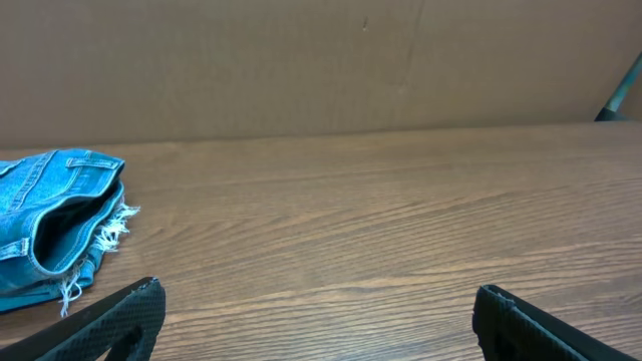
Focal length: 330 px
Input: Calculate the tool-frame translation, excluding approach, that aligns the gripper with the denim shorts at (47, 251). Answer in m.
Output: Shift 0.233m left and 0.102m down.
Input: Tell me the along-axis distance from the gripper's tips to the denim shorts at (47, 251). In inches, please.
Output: Around 5.9in forward.
